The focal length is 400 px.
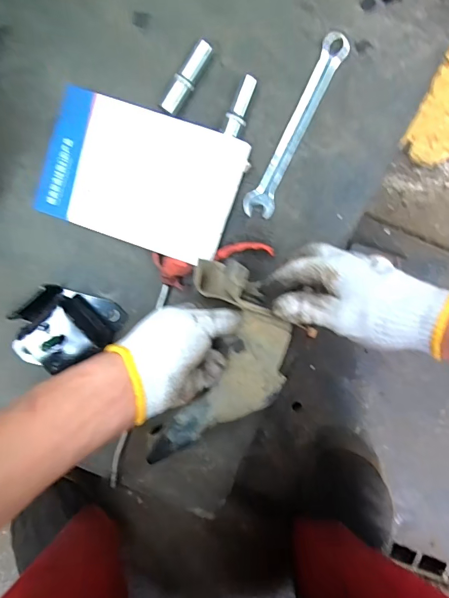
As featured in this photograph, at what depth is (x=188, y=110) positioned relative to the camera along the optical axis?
432 millimetres

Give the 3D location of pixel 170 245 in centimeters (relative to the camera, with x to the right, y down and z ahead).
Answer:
(-6.0, -6.0, 44.6)

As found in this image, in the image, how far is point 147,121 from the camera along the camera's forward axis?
43.3 centimetres

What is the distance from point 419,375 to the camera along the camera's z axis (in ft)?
1.644

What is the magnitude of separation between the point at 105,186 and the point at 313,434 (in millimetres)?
381

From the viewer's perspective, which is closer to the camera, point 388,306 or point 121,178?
point 388,306

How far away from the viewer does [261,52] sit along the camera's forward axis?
0.428 metres

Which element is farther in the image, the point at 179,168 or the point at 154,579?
the point at 154,579

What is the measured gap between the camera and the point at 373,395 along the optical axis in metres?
0.499

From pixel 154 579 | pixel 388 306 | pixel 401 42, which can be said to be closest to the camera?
pixel 388 306

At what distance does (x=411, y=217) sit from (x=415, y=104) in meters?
0.128

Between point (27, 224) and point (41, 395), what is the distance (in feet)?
0.756

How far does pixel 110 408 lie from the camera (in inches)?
12.40

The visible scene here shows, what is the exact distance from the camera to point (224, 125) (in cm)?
42.8

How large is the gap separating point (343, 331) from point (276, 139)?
0.227 meters

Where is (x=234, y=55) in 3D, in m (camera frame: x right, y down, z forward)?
(0.011, -0.260, 0.430)

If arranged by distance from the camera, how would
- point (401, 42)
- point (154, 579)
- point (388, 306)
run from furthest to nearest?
point (154, 579)
point (401, 42)
point (388, 306)

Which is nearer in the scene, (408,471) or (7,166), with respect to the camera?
(7,166)

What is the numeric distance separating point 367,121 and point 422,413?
0.355 metres

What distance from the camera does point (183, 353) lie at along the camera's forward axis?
341mm

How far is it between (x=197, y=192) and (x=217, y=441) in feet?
0.945

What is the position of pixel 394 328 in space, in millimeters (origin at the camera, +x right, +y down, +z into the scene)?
(138, 24, 328)

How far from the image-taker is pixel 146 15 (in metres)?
0.420
